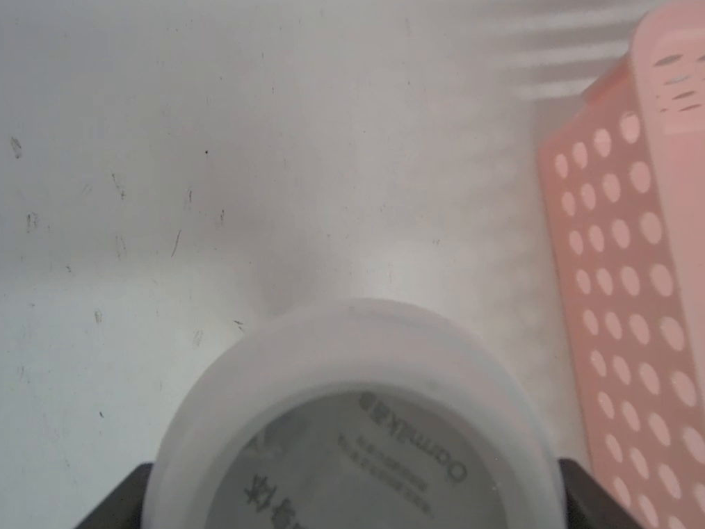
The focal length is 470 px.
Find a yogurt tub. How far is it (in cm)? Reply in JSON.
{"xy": [356, 468], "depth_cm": 8.4}
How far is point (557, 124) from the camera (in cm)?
21.9
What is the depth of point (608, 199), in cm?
16.8
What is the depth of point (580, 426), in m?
0.197
